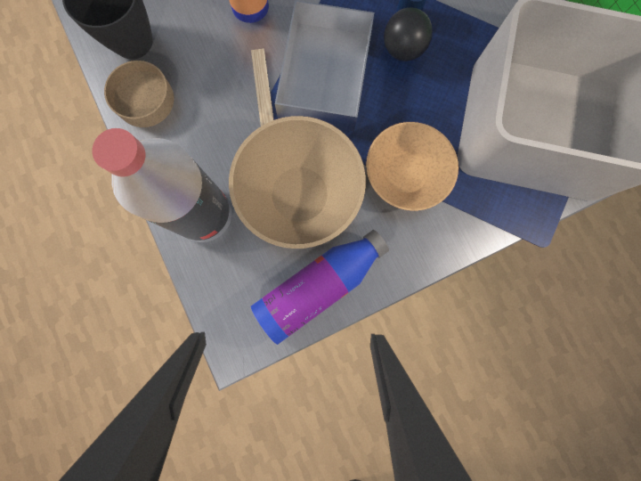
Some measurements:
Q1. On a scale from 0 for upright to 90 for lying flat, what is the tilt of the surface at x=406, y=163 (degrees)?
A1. 90

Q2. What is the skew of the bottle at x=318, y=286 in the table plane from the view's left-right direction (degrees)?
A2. 36

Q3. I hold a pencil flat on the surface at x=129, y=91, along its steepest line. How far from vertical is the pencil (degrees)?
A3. 90

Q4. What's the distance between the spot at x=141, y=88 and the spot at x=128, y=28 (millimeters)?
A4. 68

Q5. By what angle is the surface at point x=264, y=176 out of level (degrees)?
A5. 48

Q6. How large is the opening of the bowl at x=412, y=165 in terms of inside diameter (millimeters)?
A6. 100

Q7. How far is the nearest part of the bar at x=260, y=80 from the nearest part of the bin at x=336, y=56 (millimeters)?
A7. 6

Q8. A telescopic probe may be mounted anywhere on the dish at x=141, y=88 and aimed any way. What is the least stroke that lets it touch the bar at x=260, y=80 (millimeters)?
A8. 102

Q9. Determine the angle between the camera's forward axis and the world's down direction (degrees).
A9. 8

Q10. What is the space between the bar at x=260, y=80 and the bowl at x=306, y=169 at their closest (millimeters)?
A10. 28

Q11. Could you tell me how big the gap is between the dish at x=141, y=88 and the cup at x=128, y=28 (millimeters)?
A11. 13

